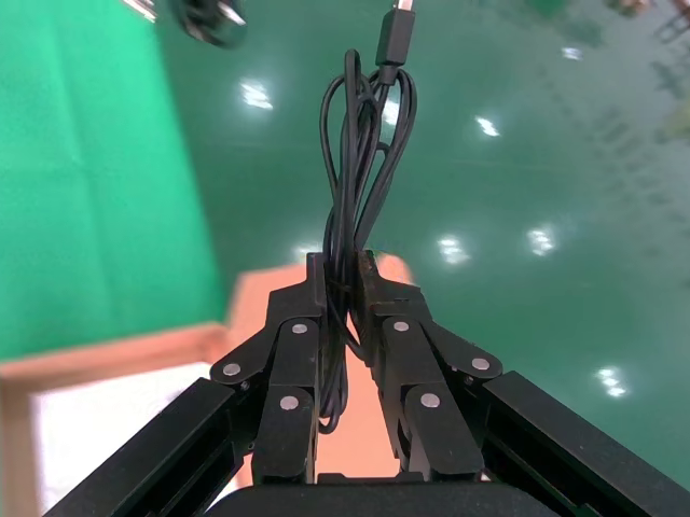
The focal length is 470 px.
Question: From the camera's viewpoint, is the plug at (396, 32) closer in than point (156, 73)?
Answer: Yes.

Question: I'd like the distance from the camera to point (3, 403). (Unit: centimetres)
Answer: About 34.0 cm.

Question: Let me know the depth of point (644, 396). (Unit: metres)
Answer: About 0.665 m.

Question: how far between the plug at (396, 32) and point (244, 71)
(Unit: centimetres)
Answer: About 57.9 cm.

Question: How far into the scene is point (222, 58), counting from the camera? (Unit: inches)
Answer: About 25.7 in.

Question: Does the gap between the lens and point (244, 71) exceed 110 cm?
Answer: No.

